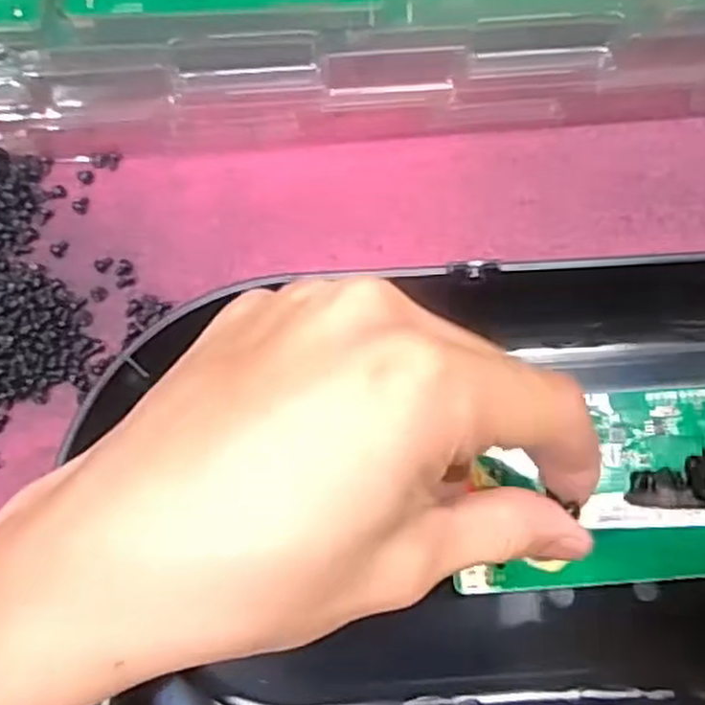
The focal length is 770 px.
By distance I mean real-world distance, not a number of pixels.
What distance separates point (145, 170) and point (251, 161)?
0.131 ft

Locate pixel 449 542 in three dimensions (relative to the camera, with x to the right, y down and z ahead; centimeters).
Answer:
(2.2, 4.3, 17.6)

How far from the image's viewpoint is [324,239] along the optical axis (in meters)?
0.283

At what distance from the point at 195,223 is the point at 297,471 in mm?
160

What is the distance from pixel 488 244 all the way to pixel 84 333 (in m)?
0.148

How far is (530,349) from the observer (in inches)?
10.48

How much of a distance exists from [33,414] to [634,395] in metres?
0.204

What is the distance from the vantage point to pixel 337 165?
0.289 metres

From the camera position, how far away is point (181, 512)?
0.506 ft

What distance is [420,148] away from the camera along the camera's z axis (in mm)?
288

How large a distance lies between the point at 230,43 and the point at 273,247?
0.073 meters

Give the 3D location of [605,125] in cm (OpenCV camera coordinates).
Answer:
(9.7, -8.7, 29.2)

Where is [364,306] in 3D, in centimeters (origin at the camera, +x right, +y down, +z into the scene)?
(0.3, -1.0, 15.8)

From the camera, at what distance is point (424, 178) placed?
28.5 centimetres

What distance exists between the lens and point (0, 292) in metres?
0.272

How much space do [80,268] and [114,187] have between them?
0.034 m

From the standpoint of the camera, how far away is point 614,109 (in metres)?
0.289

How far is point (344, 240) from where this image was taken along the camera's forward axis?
0.926 ft
